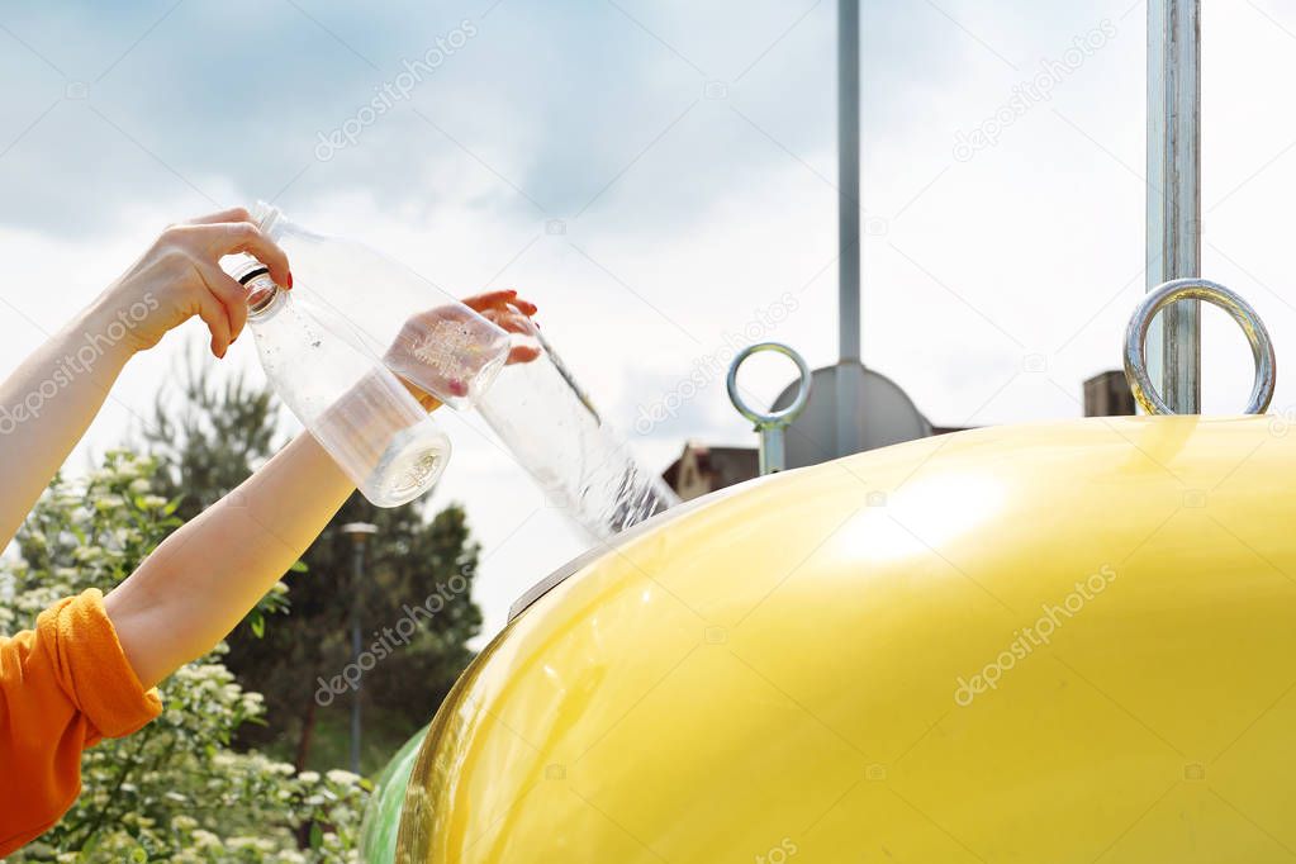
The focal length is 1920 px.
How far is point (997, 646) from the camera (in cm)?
85.5
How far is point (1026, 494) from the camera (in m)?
0.909
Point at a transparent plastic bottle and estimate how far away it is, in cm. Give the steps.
Location: (387, 312)
Edges: (251, 212), (493, 380)
Apparent span = sqrt((493 - 251)^2 + (380 - 212)^2) = 295 px
Physical span ≈ 18.5 cm
Distance = focal length * physical span / apparent span = 1920 * 18.5 / 295 = 120.4 cm
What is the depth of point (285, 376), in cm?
120.5
